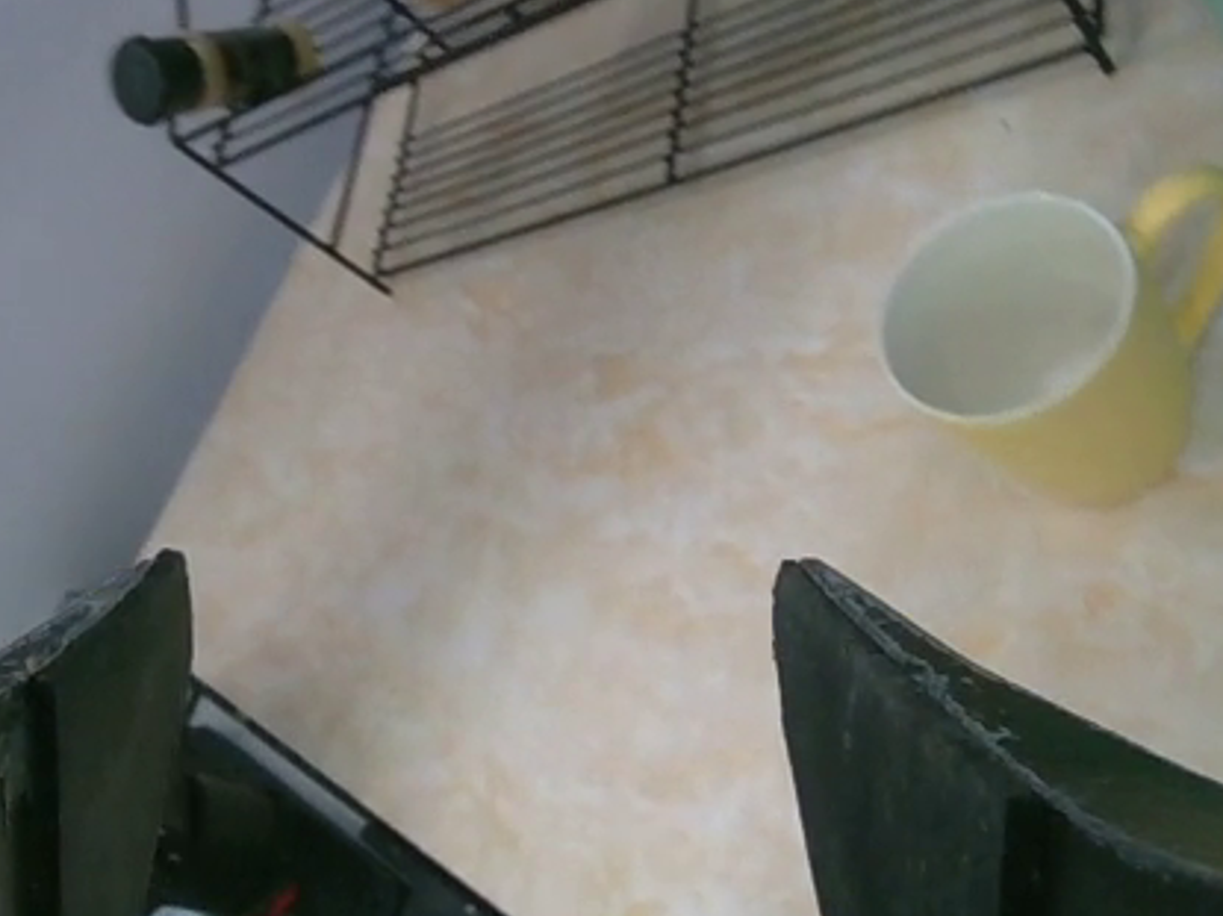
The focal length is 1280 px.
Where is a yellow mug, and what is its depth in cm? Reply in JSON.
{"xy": [1038, 334], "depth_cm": 44.9}
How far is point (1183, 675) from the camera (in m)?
0.411
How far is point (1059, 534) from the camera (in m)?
0.457
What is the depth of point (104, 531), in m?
0.874
